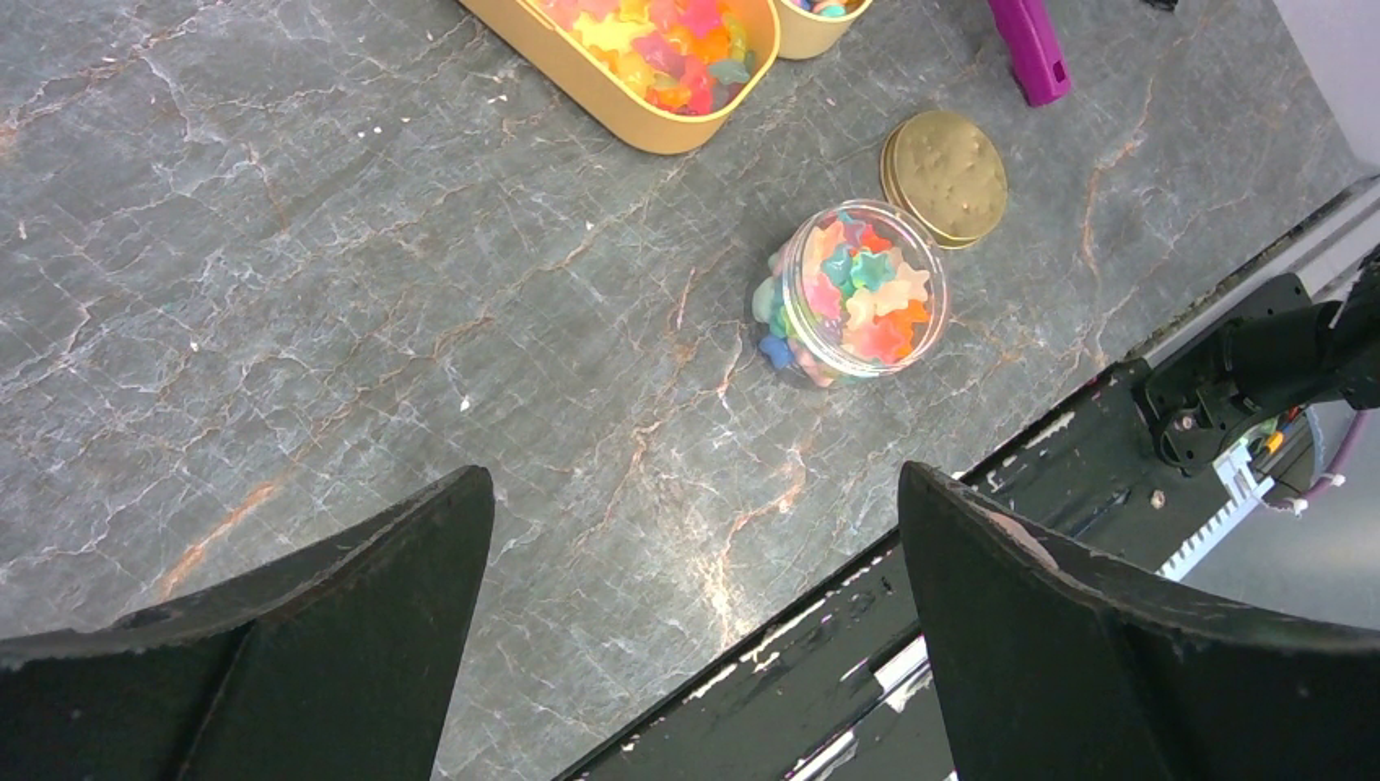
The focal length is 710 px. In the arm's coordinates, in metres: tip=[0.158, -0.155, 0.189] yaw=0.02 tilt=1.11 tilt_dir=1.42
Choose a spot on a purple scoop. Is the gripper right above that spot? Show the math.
Purple scoop: at (1027, 52)
Where the gripper would land: (565, 509)
Error right in the picture ~ 0.279 m
Error up in the picture ~ 0.283 m
Picture right, in the arm's axes = (cos(yaw), sin(yaw)) = (cos(0.02), sin(0.02)) = (1.000, 0.020)
Picture up, in the arm's axes = (-sin(yaw), cos(yaw)) = (-0.020, 1.000)
Move = error right * picture right + error up * picture up = 0.279 * (1.000, 0.020) + 0.283 * (-0.020, 1.000) = (0.273, 0.289) m
Goal = tip + move = (0.158, -0.155) + (0.273, 0.289) = (0.431, 0.134) m
Length of the move = sqrt(0.273**2 + 0.289**2) = 0.398 m
Lined up (within 0.02 m)? 0.398 >= 0.02, so no
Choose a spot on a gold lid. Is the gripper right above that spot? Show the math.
Gold lid: at (941, 161)
Where the gripper would land: (565, 509)
Error right in the picture ~ 0.213 m
Error up in the picture ~ 0.202 m
Picture right, in the arm's axes = (cos(yaw), sin(yaw)) = (cos(0.02), sin(0.02)) = (1.000, 0.020)
Picture up, in the arm's axes = (-sin(yaw), cos(yaw)) = (-0.020, 1.000)
Move = error right * picture right + error up * picture up = 0.213 * (1.000, 0.020) + 0.202 * (-0.020, 1.000) = (0.209, 0.206) m
Goal = tip + move = (0.158, -0.155) + (0.209, 0.206) = (0.367, 0.051) m
Length of the move = sqrt(0.209**2 + 0.206**2) = 0.293 m
Lined up (within 0.02 m)? 0.293 >= 0.02, so no
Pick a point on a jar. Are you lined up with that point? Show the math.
Jar: at (850, 301)
Where the gripper would land: (565, 509)
Error right in the picture ~ 0.123 m
Error up in the picture ~ 0.095 m
Picture right, in the arm's axes = (cos(yaw), sin(yaw)) = (cos(0.02), sin(0.02)) = (1.000, 0.020)
Picture up, in the arm's axes = (-sin(yaw), cos(yaw)) = (-0.020, 1.000)
Move = error right * picture right + error up * picture up = 0.123 * (1.000, 0.020) + 0.095 * (-0.020, 1.000) = (0.121, 0.097) m
Goal = tip + move = (0.158, -0.155) + (0.121, 0.097) = (0.279, -0.058) m
Length of the move = sqrt(0.121**2 + 0.097**2) = 0.155 m
Lined up (within 0.02 m)? 0.155 >= 0.02, so no
